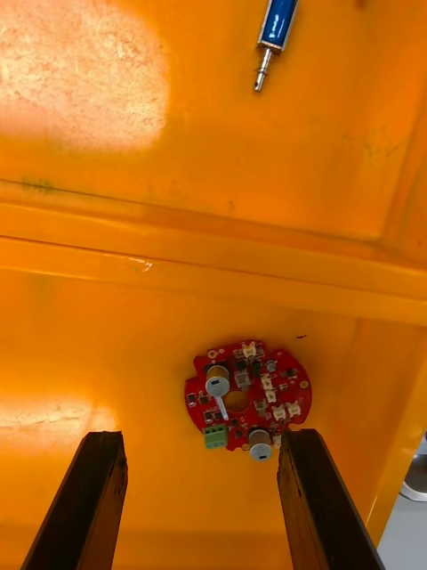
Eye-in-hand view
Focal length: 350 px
If I'm looking through this camera, how far away is point (132, 48) (millimetres)? A rough figure will do. Digits only. 197
How far is the yellow bin seen at (89, 356) from where the picture was taken (millimetres)? A rough figure will do. Digits only. 242
Point (109, 42) vs point (246, 241), which is nearer the lens? point (246, 241)
Need depth of point (246, 254) from the camera. (Unit: millimetres) A rough figure will do. Digits only. 168
